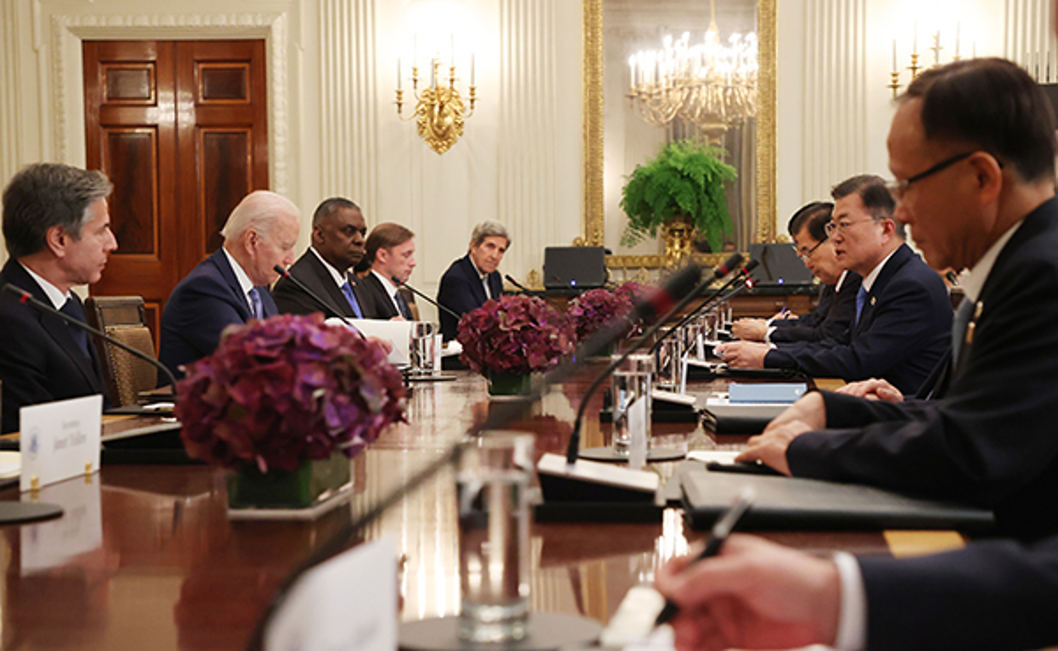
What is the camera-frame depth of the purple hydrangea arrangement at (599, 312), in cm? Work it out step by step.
Opposite edges: (575, 337), (631, 302)
True size across the line of sight ≈ 23.8 cm
Size in pixels = √((631 - 575)² + (337 - 302)²) = 66 px
Focal length ≈ 1070 px
Distance = focal length × true size / size in pixels = 1070 × 23.8 / 66 = 385.8 cm
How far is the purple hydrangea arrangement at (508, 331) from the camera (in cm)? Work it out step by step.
Opposite edges: (456, 336), (574, 336)
True size across the line of sight ≈ 30.4 cm
Size in pixels = 574 - 456 = 118 px
Distance = focal length × true size / size in pixels = 1070 × 30.4 / 118 = 275.7 cm
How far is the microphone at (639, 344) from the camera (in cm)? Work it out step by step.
Opposite edges: (754, 260), (567, 462)
True size across the line of sight ≈ 39.1 cm
Size in pixels = √((754 - 567)² + (462 - 260)²) = 275 px
Distance = focal length × true size / size in pixels = 1070 × 39.1 / 275 = 152.1 cm
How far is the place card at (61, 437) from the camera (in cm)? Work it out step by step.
Opposite edges: (101, 394), (22, 492)
True size across the line of sight ≈ 18.7 cm
Size in pixels = √((101 - 22)² + (492 - 394)²) = 126 px
Distance = focal length × true size / size in pixels = 1070 × 18.7 / 126 = 158.8 cm
